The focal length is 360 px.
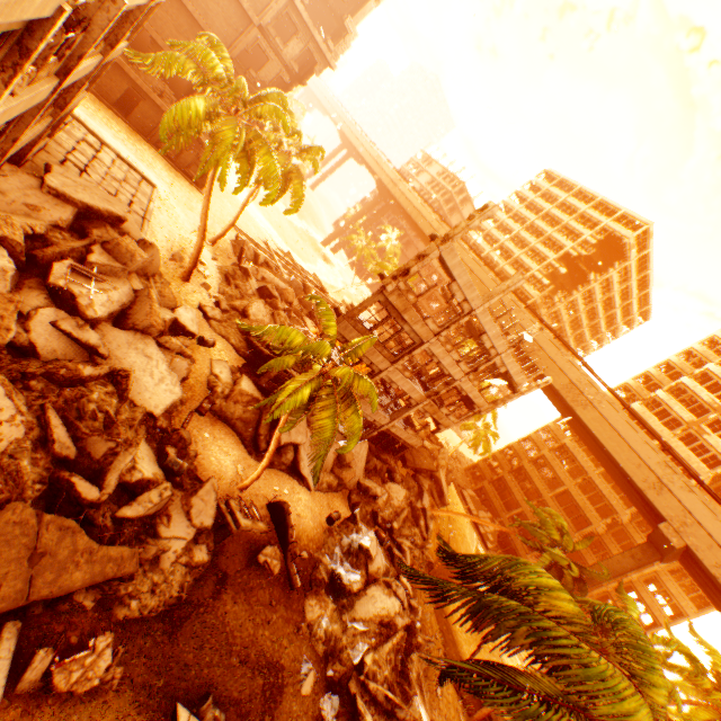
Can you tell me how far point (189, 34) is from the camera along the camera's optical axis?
85.0ft

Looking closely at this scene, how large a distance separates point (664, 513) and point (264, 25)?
4577 cm

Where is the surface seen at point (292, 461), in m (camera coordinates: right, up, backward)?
(-3.61, -5.34, -19.11)

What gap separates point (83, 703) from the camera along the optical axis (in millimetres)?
8086

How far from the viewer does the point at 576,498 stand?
4350cm

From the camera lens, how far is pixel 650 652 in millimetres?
6074

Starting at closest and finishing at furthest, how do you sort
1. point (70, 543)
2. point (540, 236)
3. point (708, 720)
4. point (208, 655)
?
point (70, 543), point (208, 655), point (708, 720), point (540, 236)

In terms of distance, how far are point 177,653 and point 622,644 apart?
1172 centimetres

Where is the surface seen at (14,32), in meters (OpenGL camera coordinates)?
(-5.04, 4.78, -5.25)

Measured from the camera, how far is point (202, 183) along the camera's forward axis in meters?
32.6

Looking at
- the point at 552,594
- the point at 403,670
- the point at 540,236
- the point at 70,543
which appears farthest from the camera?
the point at 540,236

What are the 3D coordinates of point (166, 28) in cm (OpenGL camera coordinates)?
(-1370, 2338, -2541)

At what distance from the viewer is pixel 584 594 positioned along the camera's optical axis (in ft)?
83.1

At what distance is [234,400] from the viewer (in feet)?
59.6

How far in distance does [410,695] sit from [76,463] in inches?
621

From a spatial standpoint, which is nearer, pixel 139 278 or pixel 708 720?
pixel 139 278

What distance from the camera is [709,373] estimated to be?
4238cm

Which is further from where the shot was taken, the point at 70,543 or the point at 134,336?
the point at 134,336

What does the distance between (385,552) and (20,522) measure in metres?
18.1

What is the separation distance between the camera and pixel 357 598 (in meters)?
17.1

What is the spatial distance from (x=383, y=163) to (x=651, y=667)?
78257mm

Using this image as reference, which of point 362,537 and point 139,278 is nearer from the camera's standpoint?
point 139,278

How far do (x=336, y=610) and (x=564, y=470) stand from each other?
40.2m
